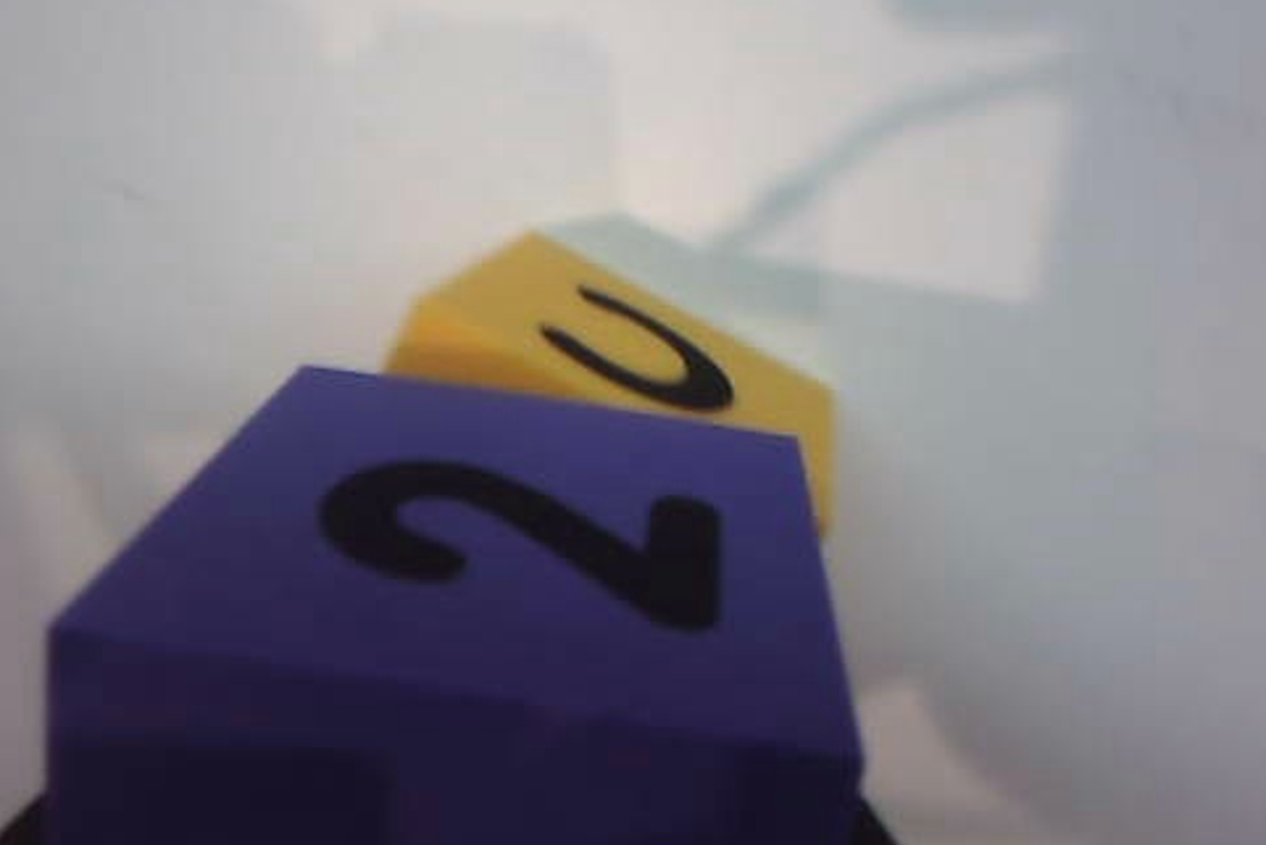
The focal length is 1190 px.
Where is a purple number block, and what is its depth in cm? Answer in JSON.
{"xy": [451, 651], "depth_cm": 7.8}
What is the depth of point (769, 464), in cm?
11.4
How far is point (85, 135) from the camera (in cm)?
18.6
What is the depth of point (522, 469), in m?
0.105
